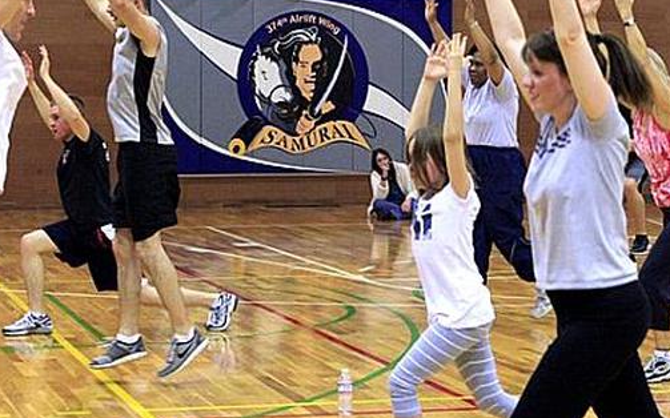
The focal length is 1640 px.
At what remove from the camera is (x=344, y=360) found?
9955 millimetres

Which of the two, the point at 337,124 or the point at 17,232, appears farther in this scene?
the point at 337,124

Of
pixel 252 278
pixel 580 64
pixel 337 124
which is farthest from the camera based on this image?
pixel 337 124

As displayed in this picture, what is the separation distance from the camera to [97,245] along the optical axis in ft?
35.3

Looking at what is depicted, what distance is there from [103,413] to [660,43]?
15972 mm

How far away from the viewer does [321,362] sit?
9.84 meters

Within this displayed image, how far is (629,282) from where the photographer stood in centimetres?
506

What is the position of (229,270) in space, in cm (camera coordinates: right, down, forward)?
(-94, 55, 1458)

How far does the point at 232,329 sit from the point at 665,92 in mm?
5696

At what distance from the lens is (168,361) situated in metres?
9.26

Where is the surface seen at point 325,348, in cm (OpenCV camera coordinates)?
(-6, 88, 1040)

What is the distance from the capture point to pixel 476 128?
11.8 m

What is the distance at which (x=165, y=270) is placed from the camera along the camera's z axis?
367 inches

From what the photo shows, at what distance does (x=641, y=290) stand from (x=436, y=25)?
4.68m

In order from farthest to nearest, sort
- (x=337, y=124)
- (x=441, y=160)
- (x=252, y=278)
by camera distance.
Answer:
(x=337, y=124) → (x=252, y=278) → (x=441, y=160)

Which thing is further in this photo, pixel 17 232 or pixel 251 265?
pixel 17 232

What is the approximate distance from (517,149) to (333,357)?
2.54 metres

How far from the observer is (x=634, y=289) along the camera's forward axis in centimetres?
506

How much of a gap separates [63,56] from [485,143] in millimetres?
10189

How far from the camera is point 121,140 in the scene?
367 inches

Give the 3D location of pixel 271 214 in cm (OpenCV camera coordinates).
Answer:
(-80, 7, 2042)

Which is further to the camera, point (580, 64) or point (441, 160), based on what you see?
point (441, 160)

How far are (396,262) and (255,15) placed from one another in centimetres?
684
